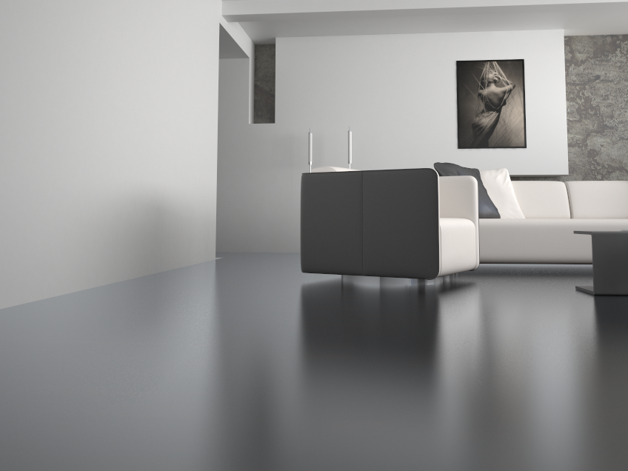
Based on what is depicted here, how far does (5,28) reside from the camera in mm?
2654

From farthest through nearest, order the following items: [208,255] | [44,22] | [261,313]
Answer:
1. [208,255]
2. [44,22]
3. [261,313]

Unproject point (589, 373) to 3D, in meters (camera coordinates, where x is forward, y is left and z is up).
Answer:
(1.64, -0.67, -0.33)

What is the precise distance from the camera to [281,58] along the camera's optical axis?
24.4 ft

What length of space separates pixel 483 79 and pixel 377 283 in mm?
4187

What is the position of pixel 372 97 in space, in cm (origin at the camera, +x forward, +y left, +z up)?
(733, -67, 158)

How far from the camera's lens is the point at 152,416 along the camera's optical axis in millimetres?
1277

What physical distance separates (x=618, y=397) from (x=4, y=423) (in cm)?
122

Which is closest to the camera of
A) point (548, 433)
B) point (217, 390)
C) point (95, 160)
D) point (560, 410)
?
point (548, 433)

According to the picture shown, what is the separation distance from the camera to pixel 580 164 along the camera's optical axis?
7.36 metres

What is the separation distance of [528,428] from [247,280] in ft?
9.69

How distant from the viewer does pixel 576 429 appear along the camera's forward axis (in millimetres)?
1214

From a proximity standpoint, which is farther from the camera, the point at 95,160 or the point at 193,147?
the point at 193,147

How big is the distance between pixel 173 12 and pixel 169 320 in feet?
10.1

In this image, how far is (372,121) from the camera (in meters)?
7.34

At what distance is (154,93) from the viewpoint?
441 cm

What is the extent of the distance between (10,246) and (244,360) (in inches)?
59.9

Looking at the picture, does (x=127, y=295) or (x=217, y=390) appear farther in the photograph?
(x=127, y=295)

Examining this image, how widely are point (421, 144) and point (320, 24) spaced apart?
5.77ft

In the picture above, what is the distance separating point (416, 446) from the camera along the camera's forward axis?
3.68 ft

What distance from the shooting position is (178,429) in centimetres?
120

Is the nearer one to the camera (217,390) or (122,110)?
(217,390)

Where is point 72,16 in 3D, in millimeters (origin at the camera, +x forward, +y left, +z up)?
(3222, 1233, 1114)
